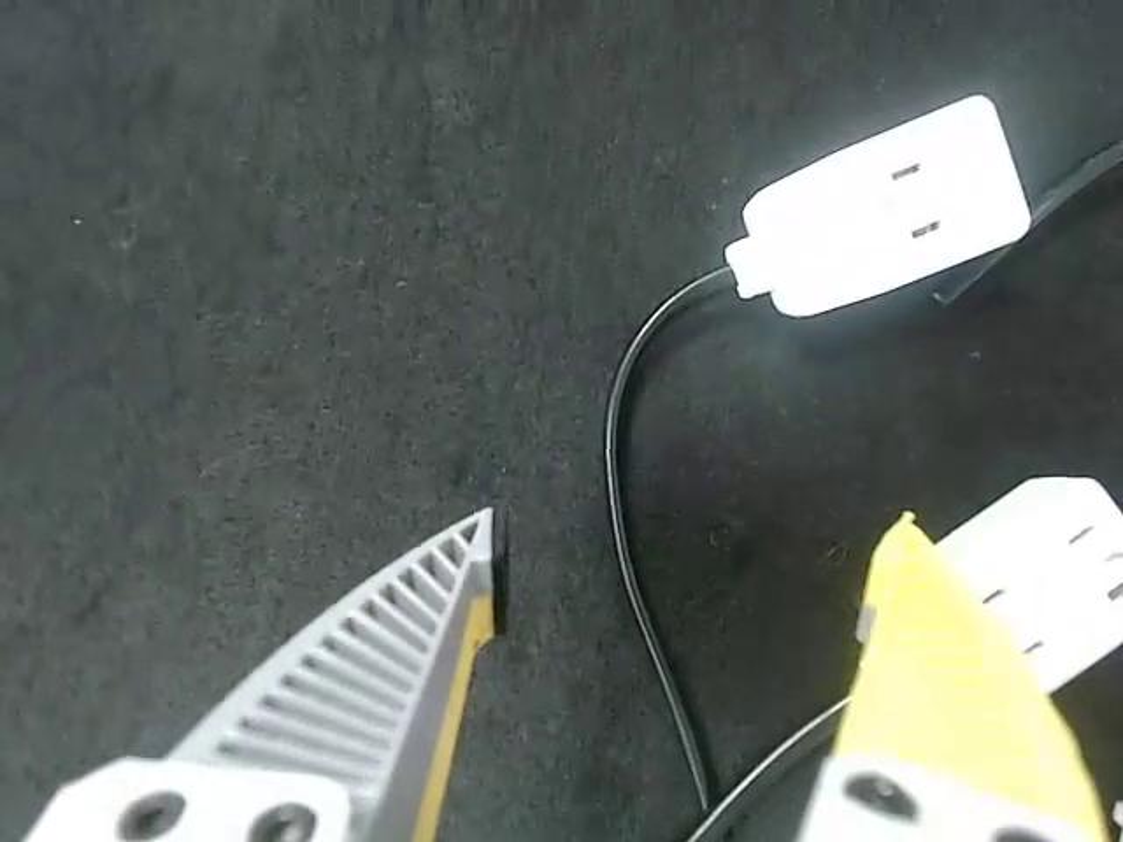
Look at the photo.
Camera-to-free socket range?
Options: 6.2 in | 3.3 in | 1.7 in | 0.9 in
6.2 in
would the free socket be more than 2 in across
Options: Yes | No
No
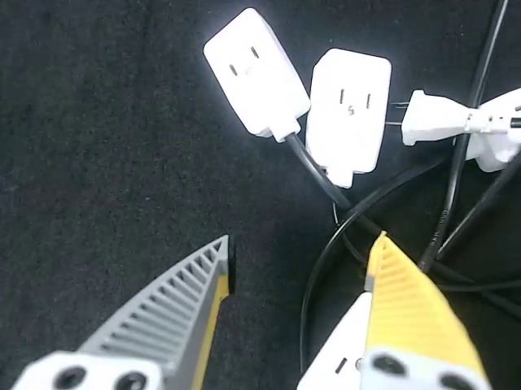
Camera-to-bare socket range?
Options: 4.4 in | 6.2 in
6.2 in
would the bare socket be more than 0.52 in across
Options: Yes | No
Yes
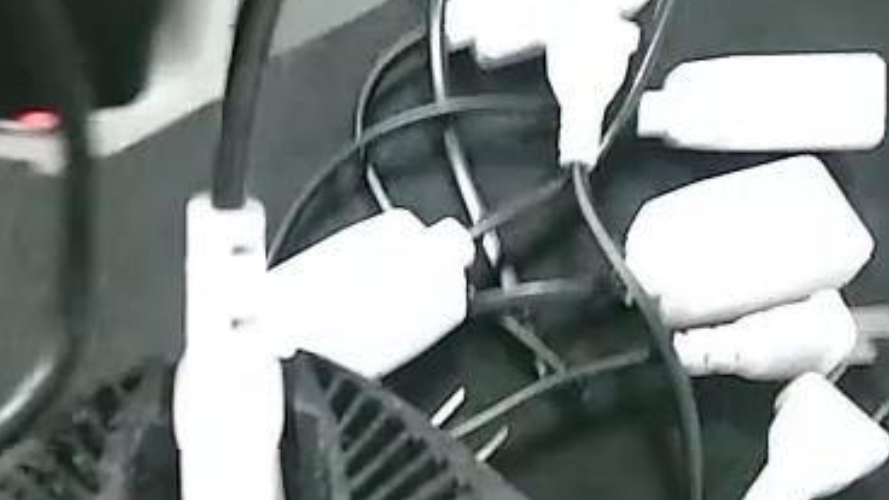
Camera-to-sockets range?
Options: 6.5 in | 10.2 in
10.2 in
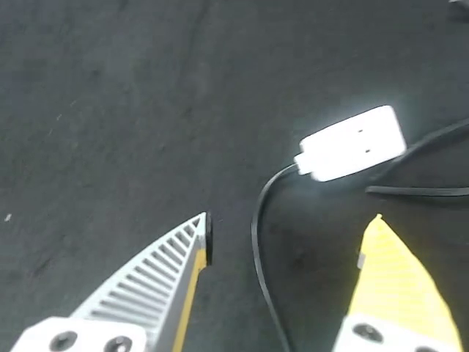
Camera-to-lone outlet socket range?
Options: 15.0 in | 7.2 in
7.2 in
